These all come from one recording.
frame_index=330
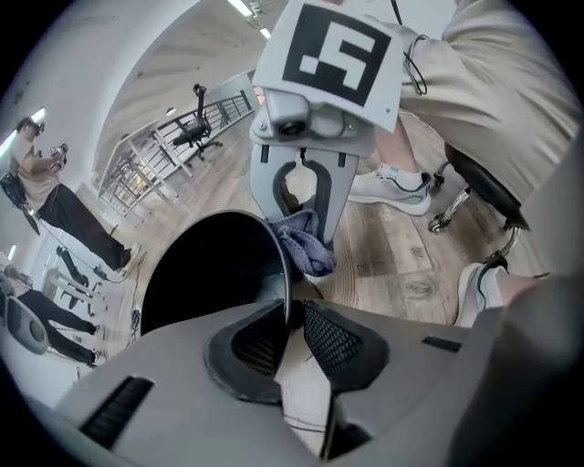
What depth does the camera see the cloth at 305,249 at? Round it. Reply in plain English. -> Depth: 13 centimeters.
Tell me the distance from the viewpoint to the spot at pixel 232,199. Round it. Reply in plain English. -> 69 centimeters.
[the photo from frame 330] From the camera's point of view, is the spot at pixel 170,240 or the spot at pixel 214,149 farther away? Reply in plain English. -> The spot at pixel 214,149 is more distant.
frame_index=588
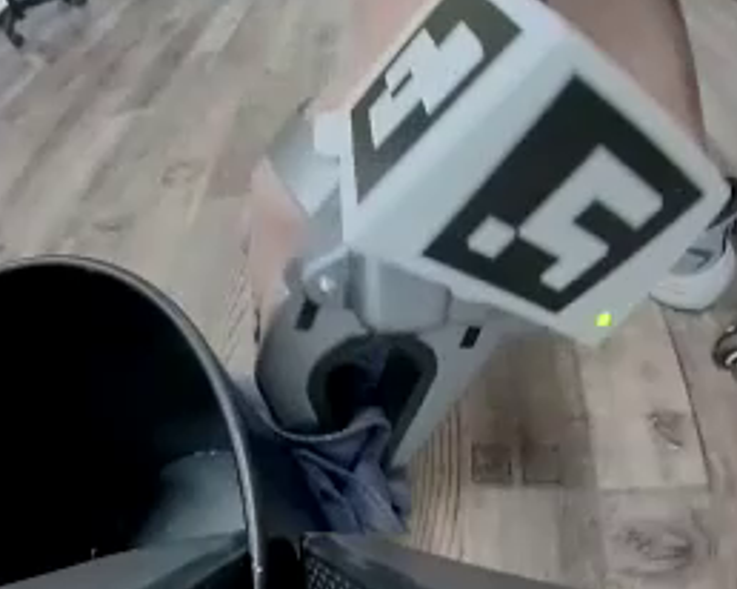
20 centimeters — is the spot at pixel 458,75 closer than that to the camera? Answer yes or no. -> yes
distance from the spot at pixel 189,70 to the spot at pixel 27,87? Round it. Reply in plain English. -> Estimated: 71 centimeters.
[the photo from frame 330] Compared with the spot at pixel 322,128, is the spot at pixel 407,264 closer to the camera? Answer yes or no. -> no
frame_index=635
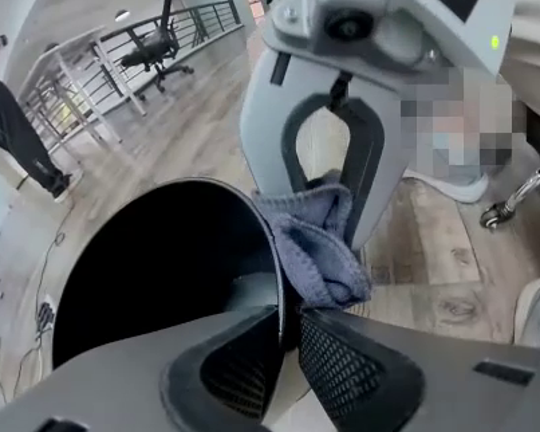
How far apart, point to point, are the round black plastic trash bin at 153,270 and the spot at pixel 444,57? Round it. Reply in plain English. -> Estimated: 31 centimeters.
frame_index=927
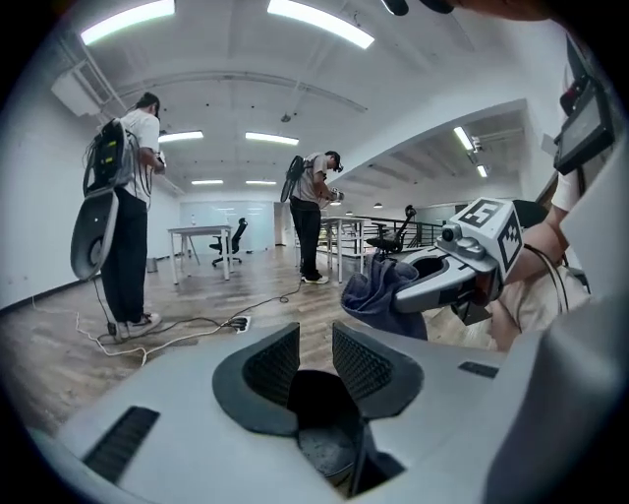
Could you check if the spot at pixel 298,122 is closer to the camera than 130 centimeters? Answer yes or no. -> no
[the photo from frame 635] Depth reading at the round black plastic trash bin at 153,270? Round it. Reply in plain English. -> That's 21 centimeters.
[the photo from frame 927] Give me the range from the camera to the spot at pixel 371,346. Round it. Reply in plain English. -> Roughly 6 centimeters.
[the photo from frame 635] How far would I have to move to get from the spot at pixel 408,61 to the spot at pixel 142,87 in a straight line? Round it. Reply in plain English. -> Looks like 328 centimeters.
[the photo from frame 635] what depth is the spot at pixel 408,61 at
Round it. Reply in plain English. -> Its depth is about 8 centimeters.
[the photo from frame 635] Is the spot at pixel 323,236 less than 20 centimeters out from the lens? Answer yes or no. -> yes
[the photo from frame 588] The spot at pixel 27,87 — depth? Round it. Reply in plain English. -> I'd say 101 centimeters.
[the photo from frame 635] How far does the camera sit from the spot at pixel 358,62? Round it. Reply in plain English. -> Around 9 centimeters.
